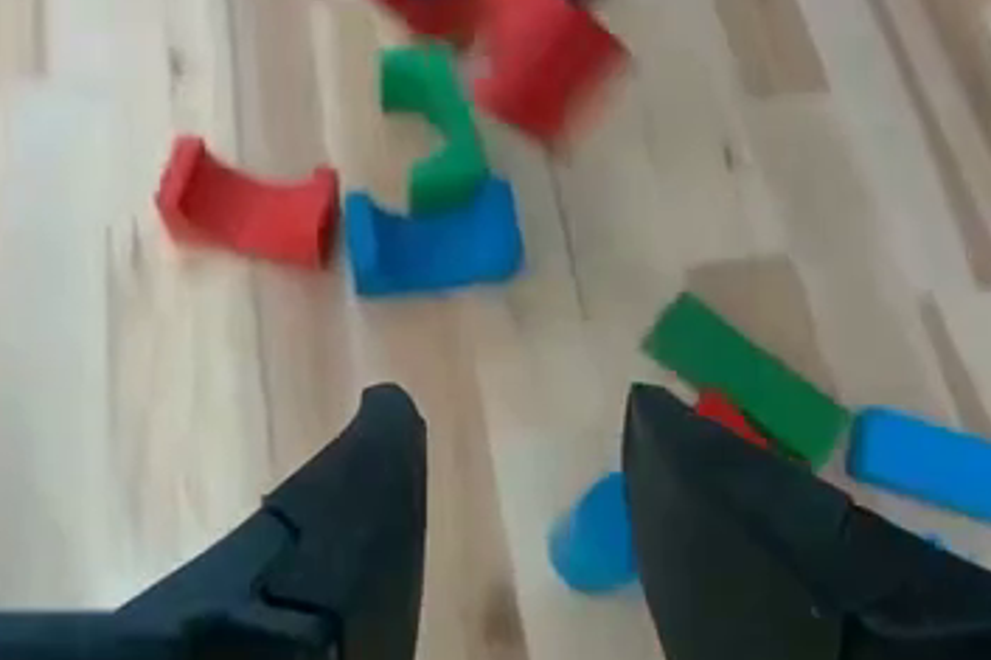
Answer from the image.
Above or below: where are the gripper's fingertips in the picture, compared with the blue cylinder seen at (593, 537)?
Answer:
Above.
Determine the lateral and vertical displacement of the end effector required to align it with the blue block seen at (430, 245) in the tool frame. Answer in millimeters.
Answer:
Left by 14 mm / down by 49 mm.
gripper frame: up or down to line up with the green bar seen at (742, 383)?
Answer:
Down.
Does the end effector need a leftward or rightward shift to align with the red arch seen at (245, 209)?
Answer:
Left.
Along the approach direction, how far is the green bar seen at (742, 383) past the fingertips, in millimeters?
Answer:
196 mm.
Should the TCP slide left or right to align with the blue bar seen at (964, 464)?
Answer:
Right.
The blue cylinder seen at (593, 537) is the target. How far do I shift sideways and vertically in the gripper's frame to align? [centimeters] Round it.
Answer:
Right by 4 cm / down by 12 cm.
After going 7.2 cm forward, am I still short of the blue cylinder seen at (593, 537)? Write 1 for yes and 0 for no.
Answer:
1
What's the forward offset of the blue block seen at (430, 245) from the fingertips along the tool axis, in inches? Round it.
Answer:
9 in.
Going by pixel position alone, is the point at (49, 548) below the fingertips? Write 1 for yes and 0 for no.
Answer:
1.
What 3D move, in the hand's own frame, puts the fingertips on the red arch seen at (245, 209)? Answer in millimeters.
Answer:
Left by 84 mm / down by 37 mm / forward by 235 mm.
